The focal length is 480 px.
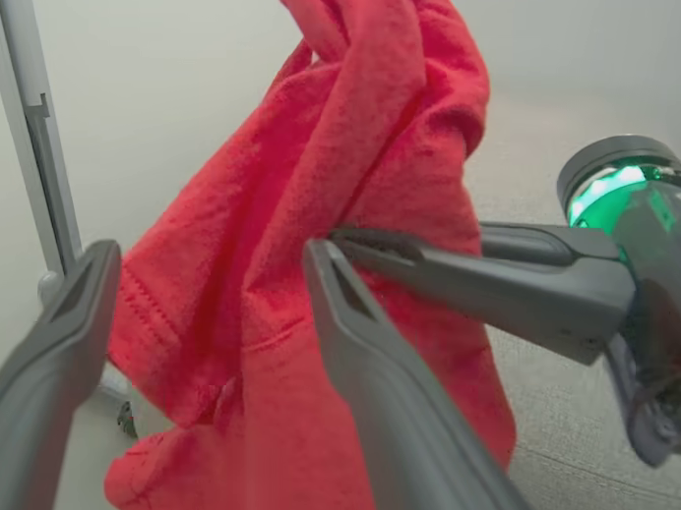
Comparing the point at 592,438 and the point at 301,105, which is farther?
the point at 592,438

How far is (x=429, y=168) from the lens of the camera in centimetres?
14.3

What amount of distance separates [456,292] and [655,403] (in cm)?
6.0

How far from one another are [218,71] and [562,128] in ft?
2.11

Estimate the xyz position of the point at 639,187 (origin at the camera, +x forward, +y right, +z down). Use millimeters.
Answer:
(193, 103, -25)

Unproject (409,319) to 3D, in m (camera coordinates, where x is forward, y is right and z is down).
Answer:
(0.164, 0.021, 0.020)

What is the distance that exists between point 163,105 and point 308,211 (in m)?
0.78

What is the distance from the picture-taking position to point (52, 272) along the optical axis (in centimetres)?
66.4

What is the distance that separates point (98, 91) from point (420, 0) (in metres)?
0.66

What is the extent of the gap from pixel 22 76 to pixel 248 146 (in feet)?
1.96

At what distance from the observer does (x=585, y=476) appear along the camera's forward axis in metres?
0.36

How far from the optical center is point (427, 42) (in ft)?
0.53

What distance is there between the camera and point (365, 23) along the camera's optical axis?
0.14m

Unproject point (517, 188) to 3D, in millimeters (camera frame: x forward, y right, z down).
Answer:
(666, 219, -87)

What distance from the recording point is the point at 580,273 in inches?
5.79

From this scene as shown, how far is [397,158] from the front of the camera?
143mm

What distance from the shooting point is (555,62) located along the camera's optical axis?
4.030ft

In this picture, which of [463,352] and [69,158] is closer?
[463,352]

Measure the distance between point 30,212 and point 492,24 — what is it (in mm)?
1180

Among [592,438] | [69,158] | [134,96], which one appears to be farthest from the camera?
[134,96]

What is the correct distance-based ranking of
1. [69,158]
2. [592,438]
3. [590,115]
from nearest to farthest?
[592,438], [69,158], [590,115]

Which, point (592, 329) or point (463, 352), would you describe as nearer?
point (592, 329)

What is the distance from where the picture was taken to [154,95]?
78.1 centimetres
